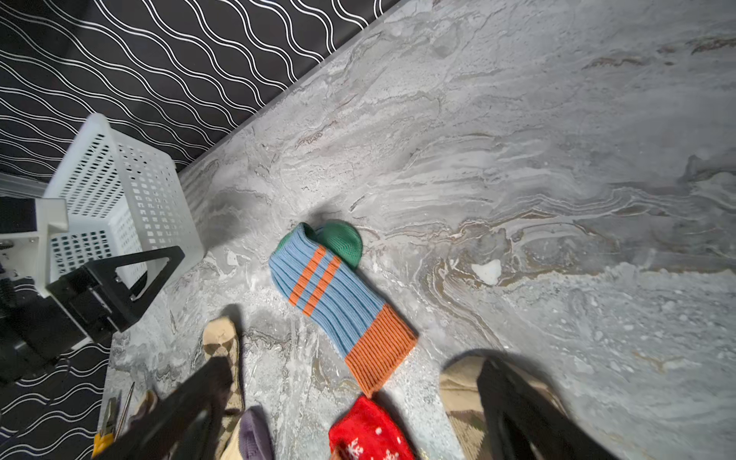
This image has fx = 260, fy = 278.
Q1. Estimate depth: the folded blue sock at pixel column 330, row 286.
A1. About 26.5 centimetres.

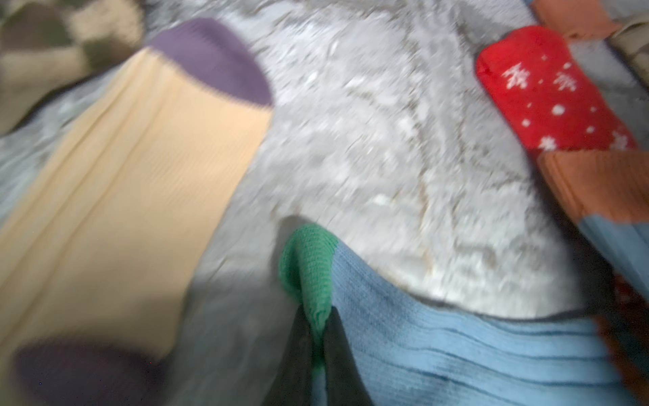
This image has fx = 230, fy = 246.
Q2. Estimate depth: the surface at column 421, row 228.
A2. About 12.1 centimetres.

